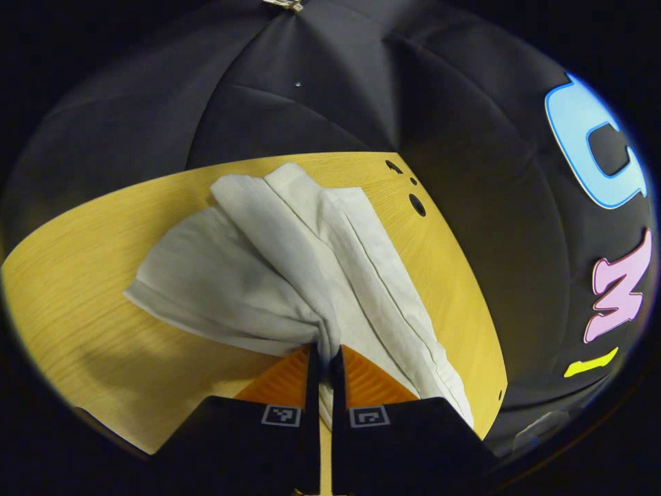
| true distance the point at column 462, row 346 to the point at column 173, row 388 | 41.7 centimeters |
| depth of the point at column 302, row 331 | 13.1 centimeters |
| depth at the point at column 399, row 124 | 42.7 centimeters |
